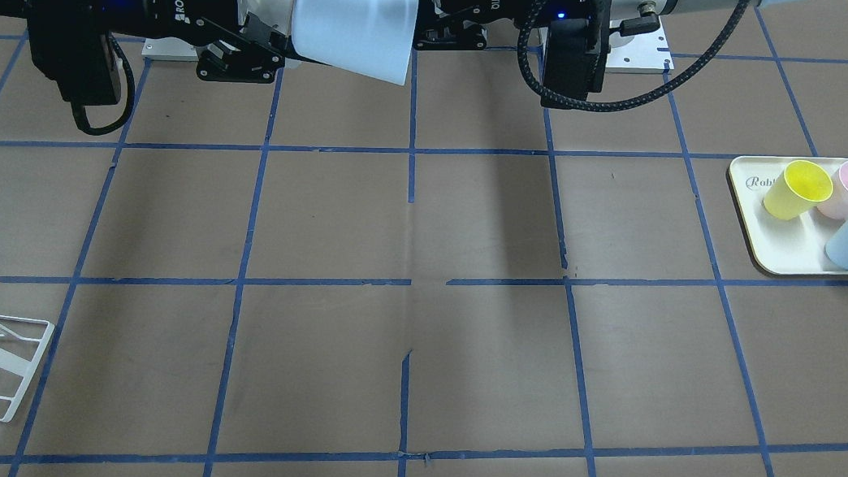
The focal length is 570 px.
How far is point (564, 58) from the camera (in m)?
0.340
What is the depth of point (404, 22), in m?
0.398
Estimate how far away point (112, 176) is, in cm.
91.3
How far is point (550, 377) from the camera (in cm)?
79.2
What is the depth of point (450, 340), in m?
0.809
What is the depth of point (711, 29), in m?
1.150
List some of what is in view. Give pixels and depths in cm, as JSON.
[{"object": "beige serving tray", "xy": [799, 244], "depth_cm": 90.9}, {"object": "yellow plastic cup", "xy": [801, 185], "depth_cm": 91.9}]
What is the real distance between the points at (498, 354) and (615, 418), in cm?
17.7
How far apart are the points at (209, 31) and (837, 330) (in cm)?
91.8
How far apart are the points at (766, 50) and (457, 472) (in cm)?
98.0
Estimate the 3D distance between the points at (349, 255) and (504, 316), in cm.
25.2
